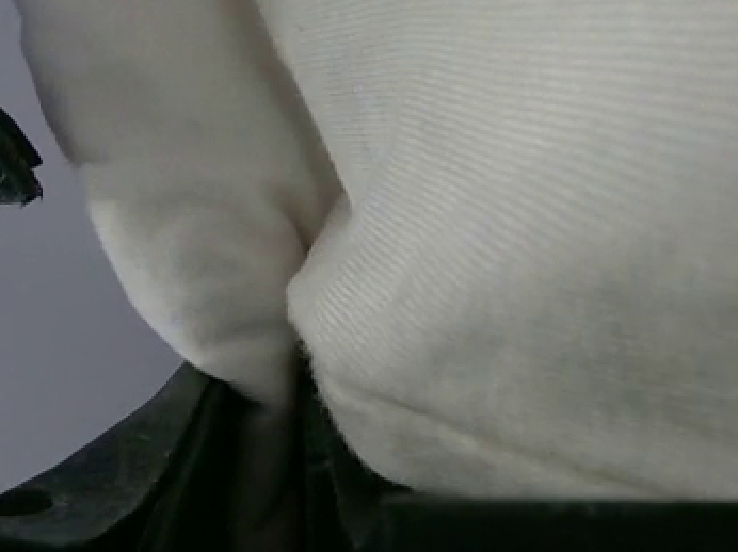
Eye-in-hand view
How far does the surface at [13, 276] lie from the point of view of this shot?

57.7 centimetres

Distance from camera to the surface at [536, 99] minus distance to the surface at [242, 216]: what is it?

-3.6 centimetres

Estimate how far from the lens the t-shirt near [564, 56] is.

7.0 centimetres

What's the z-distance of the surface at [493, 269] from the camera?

7.9 centimetres

